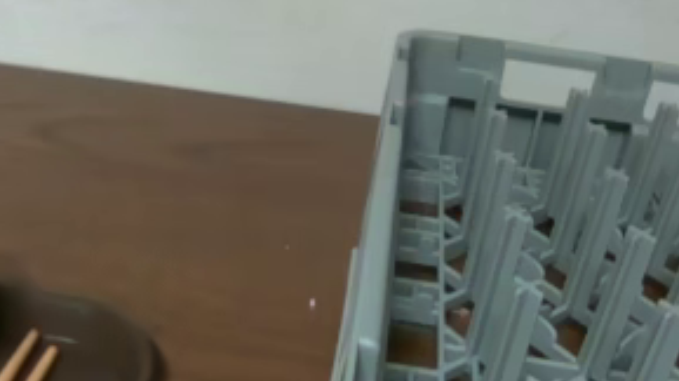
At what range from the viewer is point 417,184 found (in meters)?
0.491

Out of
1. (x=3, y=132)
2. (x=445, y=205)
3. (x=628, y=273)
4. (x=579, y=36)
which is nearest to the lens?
(x=628, y=273)

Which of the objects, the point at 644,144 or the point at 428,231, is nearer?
the point at 428,231

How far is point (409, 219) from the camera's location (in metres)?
0.451

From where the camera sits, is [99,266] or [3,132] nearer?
[99,266]

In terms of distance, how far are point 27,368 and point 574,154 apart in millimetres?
350

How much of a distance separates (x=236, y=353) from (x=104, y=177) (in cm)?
18.4

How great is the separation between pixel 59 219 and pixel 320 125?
0.723 ft

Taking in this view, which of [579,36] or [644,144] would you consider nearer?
[644,144]

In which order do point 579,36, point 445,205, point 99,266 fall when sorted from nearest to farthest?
point 99,266 → point 445,205 → point 579,36

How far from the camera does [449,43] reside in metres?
0.491

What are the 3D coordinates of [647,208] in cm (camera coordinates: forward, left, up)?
(50.4, -20.4, -1.2)

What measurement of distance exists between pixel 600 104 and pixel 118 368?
339 mm

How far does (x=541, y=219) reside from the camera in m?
0.489

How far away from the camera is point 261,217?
46.6cm

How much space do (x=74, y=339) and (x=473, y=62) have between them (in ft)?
0.978

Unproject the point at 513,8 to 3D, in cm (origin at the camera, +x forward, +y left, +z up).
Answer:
(56.8, -12.8, 13.4)

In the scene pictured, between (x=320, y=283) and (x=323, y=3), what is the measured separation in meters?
0.254

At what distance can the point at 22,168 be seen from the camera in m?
0.486

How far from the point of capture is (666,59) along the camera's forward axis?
0.573m

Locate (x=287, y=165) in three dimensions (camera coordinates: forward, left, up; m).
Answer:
(0.529, 0.036, 0.017)

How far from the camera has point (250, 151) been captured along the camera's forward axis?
1.773ft

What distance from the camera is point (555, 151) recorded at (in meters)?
0.497
